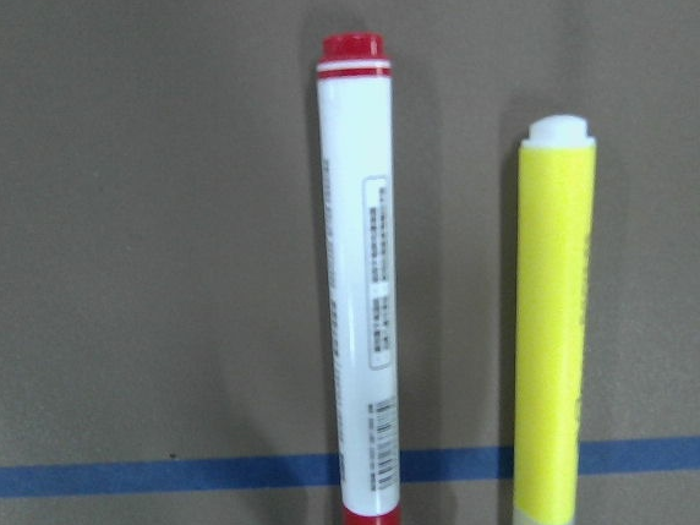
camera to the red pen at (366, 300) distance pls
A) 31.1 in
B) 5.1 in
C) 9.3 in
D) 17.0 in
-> B) 5.1 in
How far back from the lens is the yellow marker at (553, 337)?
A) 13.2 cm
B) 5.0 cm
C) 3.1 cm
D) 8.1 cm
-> A) 13.2 cm
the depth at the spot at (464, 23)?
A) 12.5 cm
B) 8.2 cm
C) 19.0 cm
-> A) 12.5 cm
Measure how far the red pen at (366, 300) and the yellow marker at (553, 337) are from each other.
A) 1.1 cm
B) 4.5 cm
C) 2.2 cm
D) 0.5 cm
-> B) 4.5 cm
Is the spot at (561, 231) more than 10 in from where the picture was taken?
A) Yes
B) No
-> B) No
